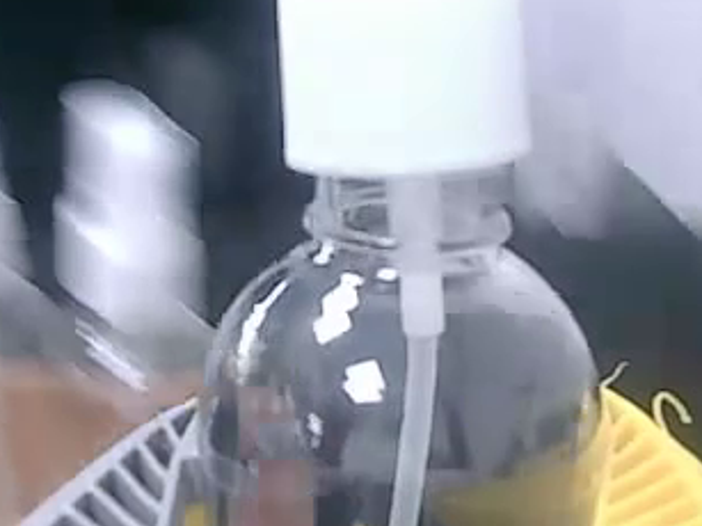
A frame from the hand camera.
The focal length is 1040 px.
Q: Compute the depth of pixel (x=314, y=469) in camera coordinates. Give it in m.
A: 0.104 meters or so.
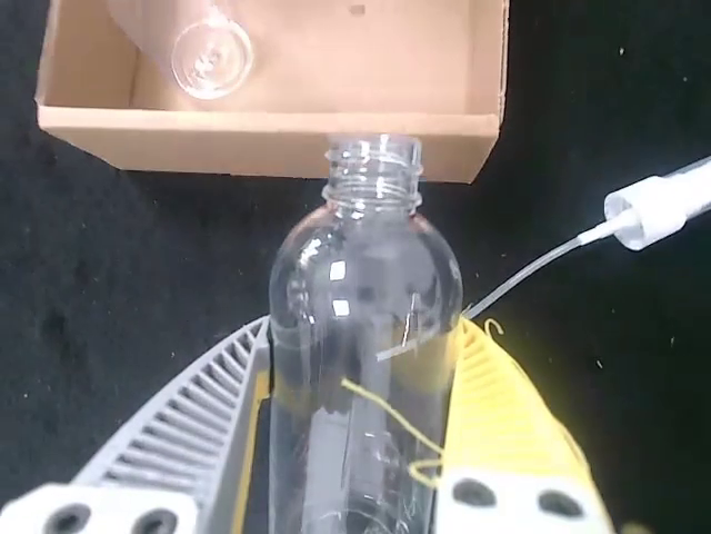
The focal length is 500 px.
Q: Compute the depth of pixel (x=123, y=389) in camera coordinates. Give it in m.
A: 0.219 meters or so.
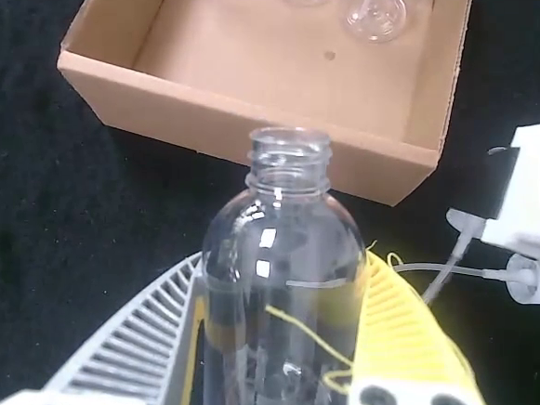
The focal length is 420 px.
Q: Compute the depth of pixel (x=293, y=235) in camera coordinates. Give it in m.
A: 0.101 meters or so.
